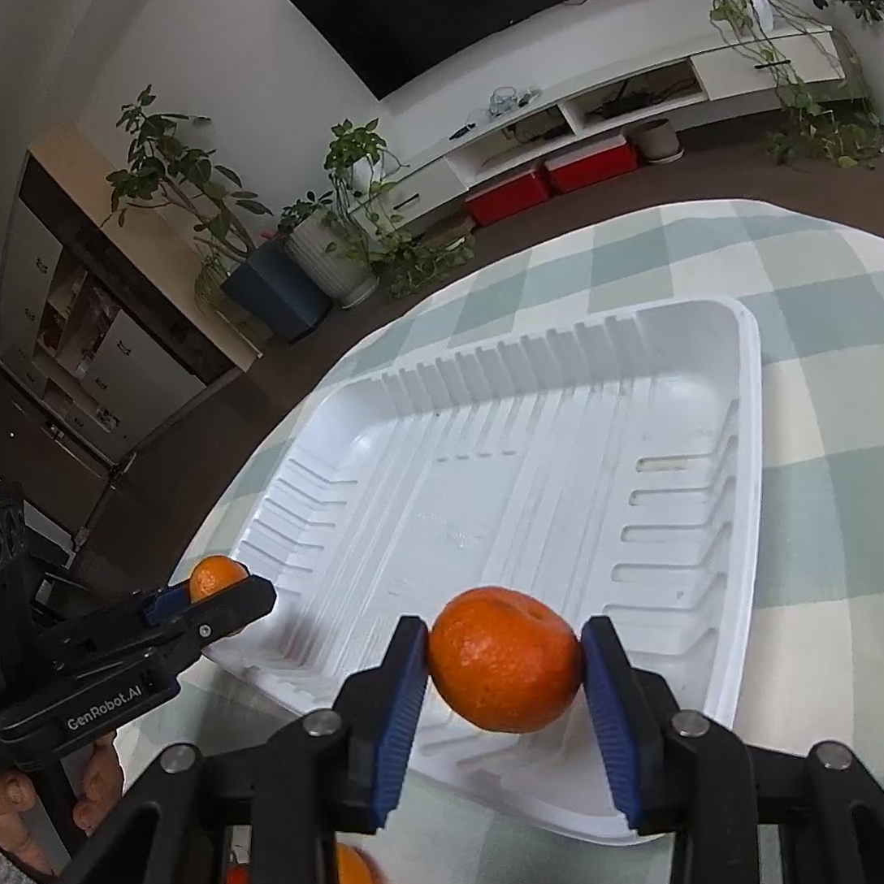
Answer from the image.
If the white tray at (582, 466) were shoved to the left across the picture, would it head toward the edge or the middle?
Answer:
The middle
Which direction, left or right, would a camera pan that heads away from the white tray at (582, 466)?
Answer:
Left
